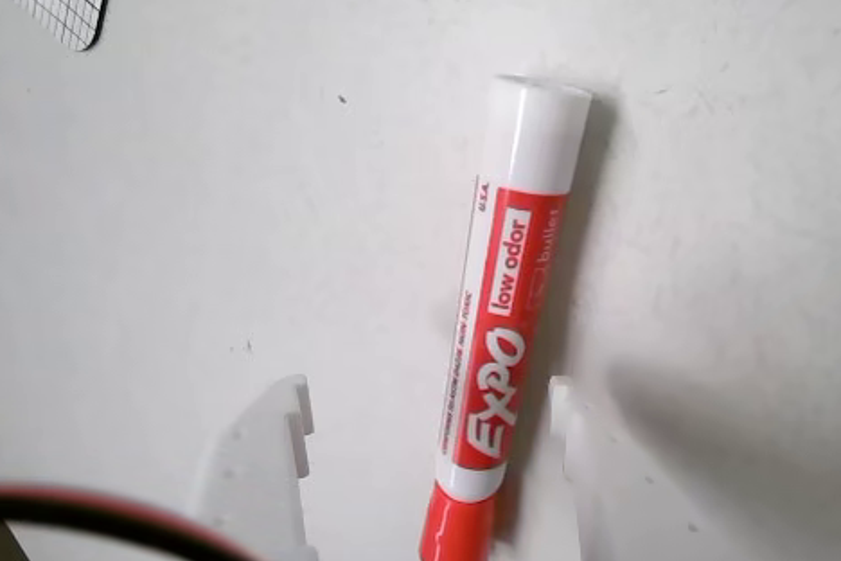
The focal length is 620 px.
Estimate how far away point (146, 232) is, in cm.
18.4
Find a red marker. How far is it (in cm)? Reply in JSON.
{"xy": [538, 121], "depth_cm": 11.2}
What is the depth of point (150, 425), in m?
0.217
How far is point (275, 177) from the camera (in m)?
0.159
